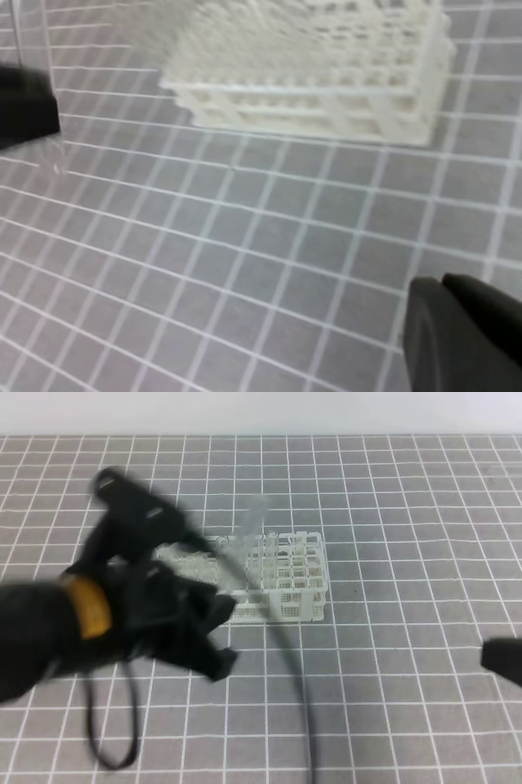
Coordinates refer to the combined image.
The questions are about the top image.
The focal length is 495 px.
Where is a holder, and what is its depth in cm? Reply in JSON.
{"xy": [326, 91], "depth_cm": 37.3}
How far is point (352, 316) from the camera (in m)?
0.356
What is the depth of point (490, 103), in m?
0.384
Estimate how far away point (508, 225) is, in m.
0.339
